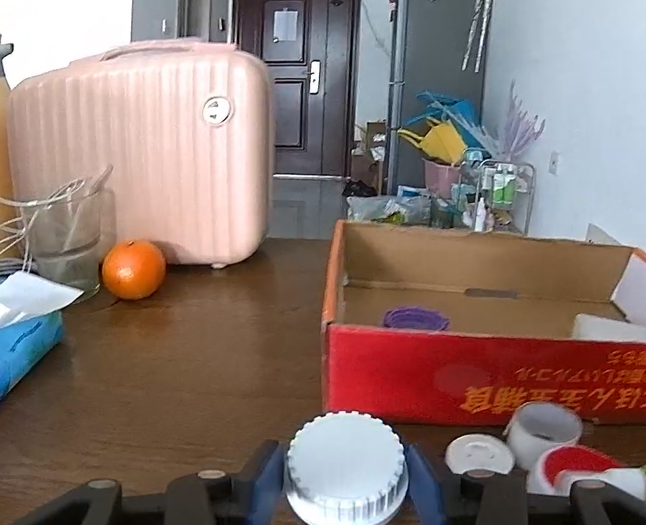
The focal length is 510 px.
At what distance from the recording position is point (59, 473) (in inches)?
10.19

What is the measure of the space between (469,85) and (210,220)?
280.6 centimetres

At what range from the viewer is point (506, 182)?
1924 mm

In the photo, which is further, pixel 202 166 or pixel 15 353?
pixel 202 166

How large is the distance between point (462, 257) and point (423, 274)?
0.044m

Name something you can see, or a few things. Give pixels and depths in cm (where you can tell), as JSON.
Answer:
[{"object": "ribbed white plastic cap", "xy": [345, 474], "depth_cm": 13.6}, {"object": "white lid", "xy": [478, 457]}, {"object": "white ring-shaped cap", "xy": [544, 429]}, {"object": "dark wooden table", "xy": [188, 377], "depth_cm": 36.4}]

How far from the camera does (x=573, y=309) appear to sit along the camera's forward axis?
493mm

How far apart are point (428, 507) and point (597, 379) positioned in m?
0.244

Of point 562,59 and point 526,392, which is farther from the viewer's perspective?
point 562,59

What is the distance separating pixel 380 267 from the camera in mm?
517

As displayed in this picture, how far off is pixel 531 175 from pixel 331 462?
2.148 m

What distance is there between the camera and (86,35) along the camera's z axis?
95.29 inches

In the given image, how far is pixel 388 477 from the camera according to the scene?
0.133m

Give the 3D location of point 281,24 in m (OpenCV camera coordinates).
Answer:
(-0.410, -2.272, 4.433)

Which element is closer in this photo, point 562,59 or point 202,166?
point 202,166

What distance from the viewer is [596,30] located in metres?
1.439

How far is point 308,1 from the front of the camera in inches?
170.95

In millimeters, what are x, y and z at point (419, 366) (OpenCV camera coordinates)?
(58, 62, 295)
